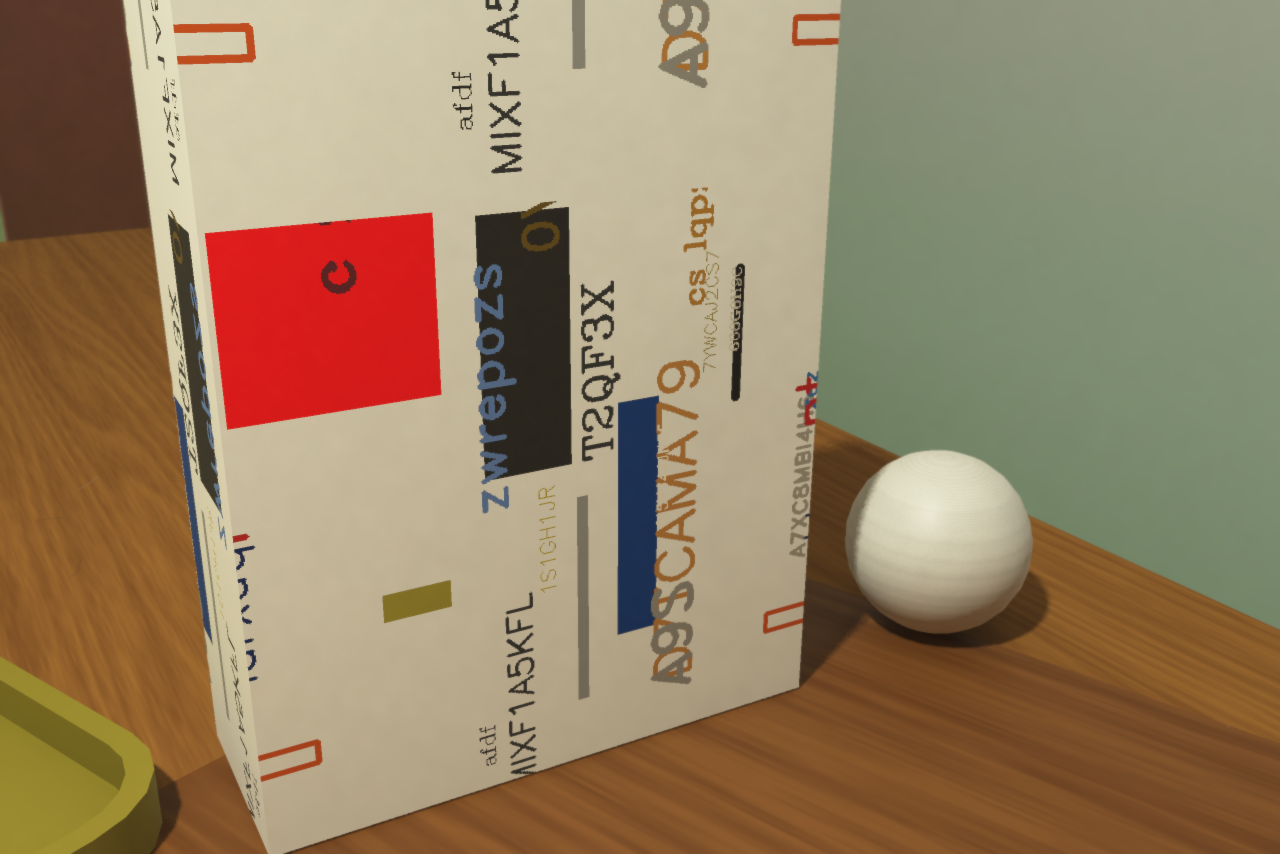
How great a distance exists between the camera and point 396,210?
0.259 m

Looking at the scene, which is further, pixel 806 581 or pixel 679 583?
pixel 806 581

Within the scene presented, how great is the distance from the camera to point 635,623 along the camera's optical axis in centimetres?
32.6

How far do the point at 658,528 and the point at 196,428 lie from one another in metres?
0.114

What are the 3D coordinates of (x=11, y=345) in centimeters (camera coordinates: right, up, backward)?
(-33.8, 4.4, -67.5)

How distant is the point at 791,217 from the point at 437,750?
6.19 inches

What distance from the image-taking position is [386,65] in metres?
0.249

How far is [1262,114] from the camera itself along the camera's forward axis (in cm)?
61.7

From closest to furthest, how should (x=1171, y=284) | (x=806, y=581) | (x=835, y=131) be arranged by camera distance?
(x=806, y=581), (x=1171, y=284), (x=835, y=131)

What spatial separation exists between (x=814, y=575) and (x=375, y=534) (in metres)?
0.195

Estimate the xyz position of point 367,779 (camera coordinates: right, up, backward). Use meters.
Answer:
(-0.065, -0.084, -0.300)

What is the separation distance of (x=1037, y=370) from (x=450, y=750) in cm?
55.2

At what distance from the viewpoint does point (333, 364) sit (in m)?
0.263

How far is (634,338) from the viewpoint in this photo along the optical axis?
0.978 feet

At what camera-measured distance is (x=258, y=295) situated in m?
0.251

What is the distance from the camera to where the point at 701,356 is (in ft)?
1.015

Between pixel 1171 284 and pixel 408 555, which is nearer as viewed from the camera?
pixel 408 555
